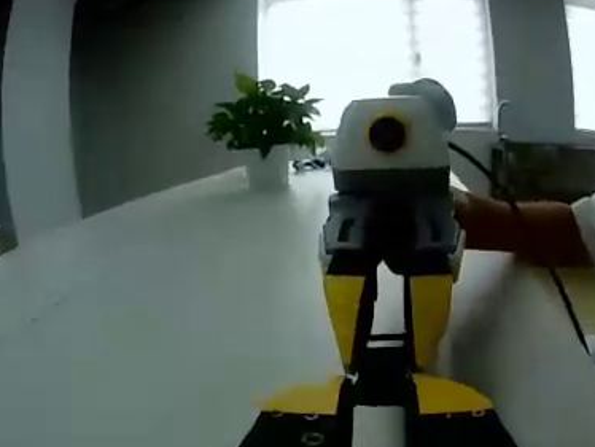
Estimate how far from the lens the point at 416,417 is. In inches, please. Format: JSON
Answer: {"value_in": 3}
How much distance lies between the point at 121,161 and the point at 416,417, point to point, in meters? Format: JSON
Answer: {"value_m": 3.48}
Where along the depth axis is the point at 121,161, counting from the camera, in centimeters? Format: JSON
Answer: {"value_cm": 299}
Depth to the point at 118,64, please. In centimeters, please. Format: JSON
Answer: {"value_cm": 272}
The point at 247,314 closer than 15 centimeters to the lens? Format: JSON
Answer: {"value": false}
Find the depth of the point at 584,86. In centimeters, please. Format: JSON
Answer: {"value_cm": 161}
